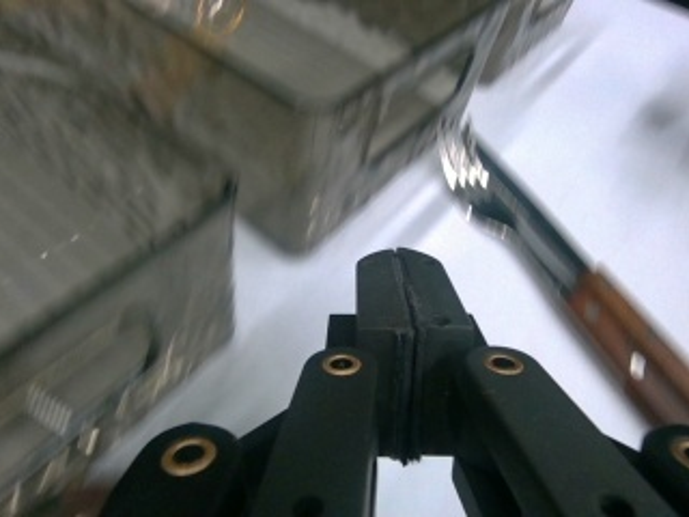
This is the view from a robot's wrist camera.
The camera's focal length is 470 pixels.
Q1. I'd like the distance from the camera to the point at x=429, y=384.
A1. 7.5 centimetres

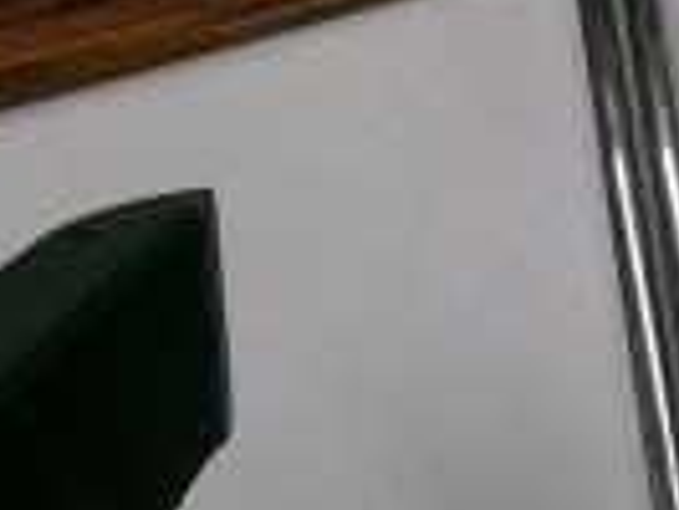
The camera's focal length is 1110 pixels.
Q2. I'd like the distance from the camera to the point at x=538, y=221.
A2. 17.6 centimetres

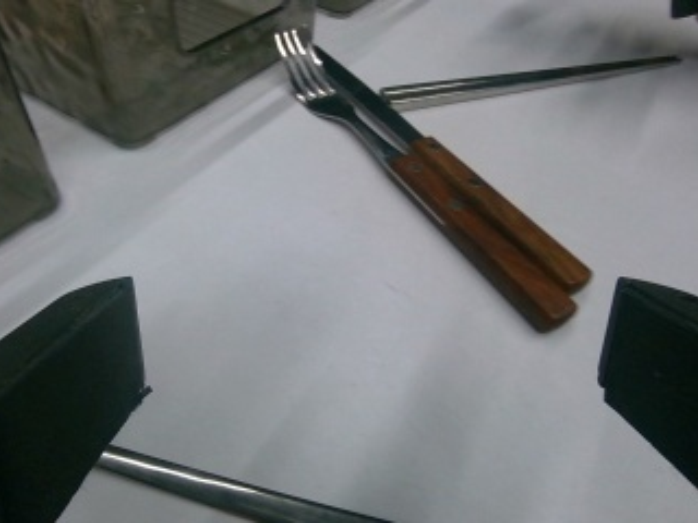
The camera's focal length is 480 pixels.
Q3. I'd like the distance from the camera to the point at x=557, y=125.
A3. 27.1 centimetres

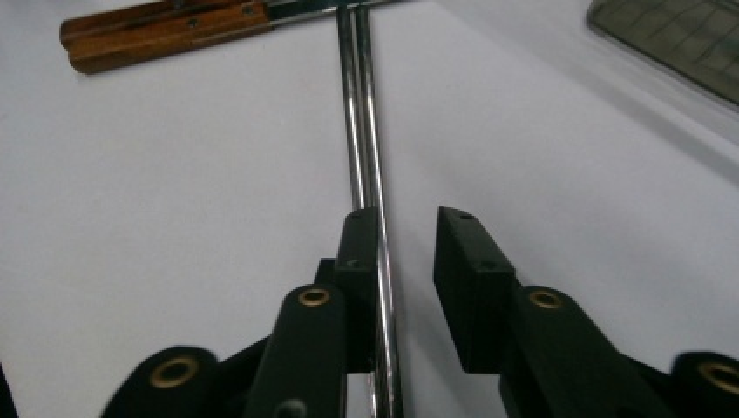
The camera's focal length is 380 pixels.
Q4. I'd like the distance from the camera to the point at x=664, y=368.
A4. 10.7 centimetres

